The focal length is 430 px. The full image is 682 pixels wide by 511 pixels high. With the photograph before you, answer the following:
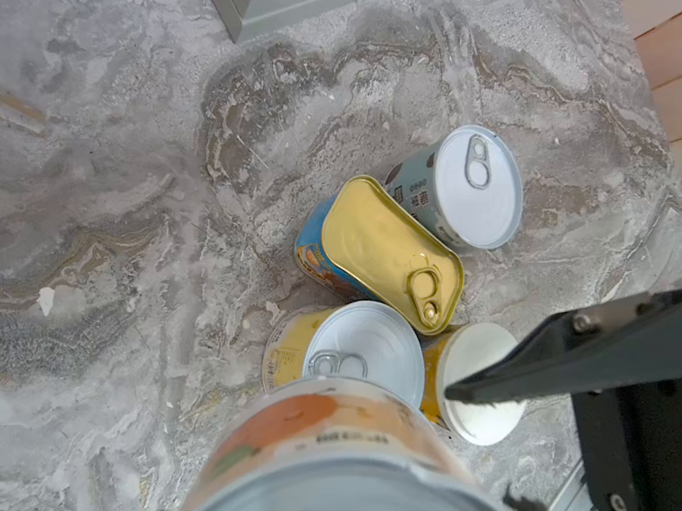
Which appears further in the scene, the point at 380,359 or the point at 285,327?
the point at 285,327

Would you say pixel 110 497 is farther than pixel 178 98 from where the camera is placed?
No

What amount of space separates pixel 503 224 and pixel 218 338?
0.634 feet

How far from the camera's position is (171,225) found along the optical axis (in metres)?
0.247

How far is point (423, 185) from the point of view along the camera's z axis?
27.1cm

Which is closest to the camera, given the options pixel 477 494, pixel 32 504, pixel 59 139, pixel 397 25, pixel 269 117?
pixel 477 494

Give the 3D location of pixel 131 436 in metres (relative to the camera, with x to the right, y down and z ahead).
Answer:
(-0.111, 0.090, 0.224)

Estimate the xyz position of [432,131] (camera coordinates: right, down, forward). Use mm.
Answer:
(72, -90, 348)

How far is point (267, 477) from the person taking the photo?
6.4 centimetres

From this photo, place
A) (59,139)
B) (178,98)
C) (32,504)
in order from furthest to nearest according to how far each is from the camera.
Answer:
1. (178,98)
2. (59,139)
3. (32,504)

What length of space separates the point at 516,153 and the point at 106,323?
1.139 feet

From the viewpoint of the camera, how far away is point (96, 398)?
21.9 centimetres

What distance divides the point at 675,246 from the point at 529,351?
49.3 cm

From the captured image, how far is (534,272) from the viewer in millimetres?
387

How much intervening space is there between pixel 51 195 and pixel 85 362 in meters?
0.082

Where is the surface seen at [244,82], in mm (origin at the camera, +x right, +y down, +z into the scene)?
(-61, -100, 278)

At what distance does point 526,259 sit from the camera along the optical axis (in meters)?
0.384

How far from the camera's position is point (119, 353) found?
0.744ft

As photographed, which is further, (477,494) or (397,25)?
(397,25)

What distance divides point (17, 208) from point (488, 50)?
36.8 centimetres

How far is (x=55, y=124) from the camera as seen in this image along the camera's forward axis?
0.746 ft

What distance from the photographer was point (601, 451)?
158 mm

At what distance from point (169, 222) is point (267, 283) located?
0.065m
